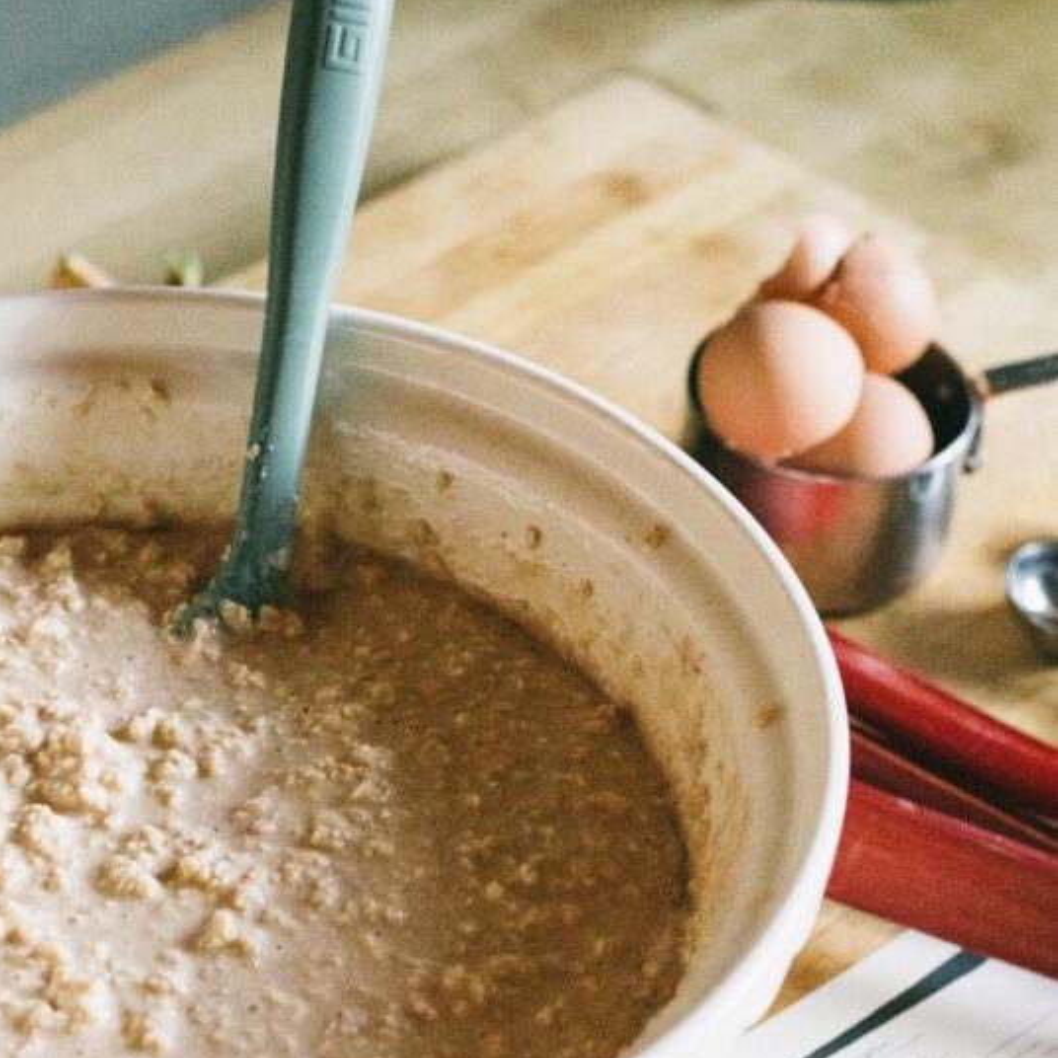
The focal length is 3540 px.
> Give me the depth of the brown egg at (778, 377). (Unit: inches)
around 41.2 in
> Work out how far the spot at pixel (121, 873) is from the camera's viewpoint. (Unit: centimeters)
around 86.7 cm
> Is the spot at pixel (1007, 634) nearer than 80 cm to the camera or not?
nope
